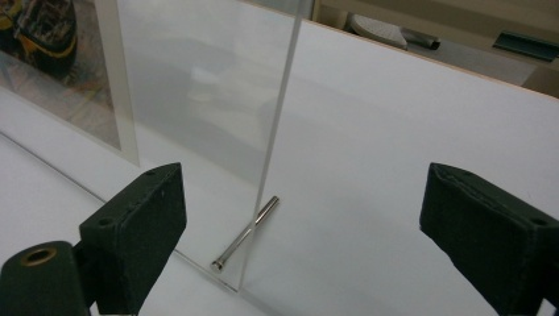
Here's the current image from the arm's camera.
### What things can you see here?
Gripper fingers, clear panel, metal rod, white surface, picture

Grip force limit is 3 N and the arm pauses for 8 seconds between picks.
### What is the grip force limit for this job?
3 N

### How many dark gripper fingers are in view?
There are two dark gripper fingers.

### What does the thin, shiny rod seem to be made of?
Silvery metal

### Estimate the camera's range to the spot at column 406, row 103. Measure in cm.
31.6

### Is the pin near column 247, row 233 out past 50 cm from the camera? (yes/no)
No

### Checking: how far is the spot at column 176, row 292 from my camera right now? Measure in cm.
16.0

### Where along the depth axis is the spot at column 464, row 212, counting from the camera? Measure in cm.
7.7

